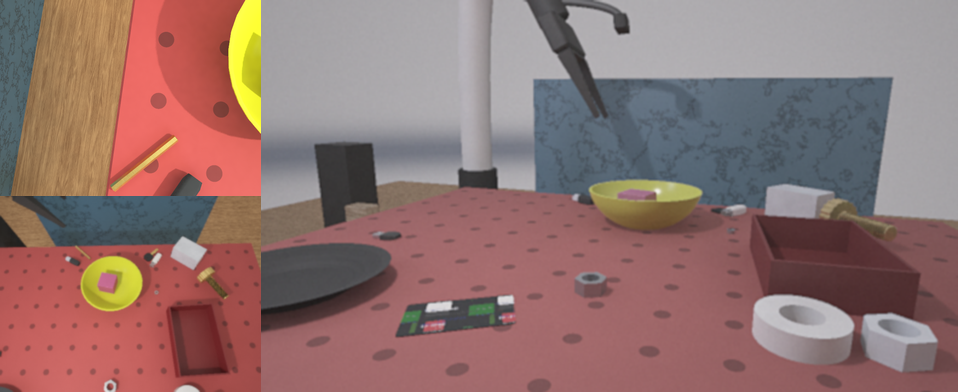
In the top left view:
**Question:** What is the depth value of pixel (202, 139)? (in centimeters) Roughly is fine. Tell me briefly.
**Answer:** Pixel (202, 139) lies at roughly 29cm from the camera.

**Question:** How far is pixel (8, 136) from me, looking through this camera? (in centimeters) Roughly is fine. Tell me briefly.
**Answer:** Pixel (8, 136) sits 105cm from the camera.

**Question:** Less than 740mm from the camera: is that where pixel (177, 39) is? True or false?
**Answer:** true

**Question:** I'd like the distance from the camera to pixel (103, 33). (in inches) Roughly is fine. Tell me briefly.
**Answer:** The estimated depth of pixel (103, 33) from the camera is 49in.

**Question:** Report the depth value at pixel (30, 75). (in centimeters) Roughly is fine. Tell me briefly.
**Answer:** The depth of pixel (30, 75) is 120cm.

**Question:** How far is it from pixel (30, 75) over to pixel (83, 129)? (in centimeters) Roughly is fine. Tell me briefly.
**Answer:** Measured point to point, pixel (30, 75) and pixel (83, 129) are 28cm apart.

